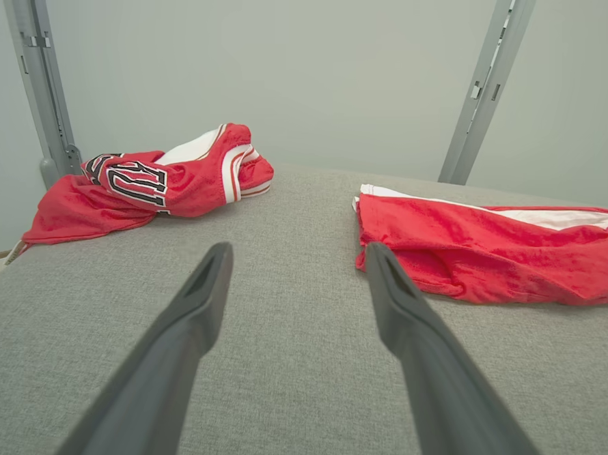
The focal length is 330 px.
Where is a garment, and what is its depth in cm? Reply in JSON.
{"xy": [181, 181], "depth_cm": 34.7}
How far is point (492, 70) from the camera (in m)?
0.715
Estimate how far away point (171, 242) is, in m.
0.328
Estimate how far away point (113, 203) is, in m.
0.341
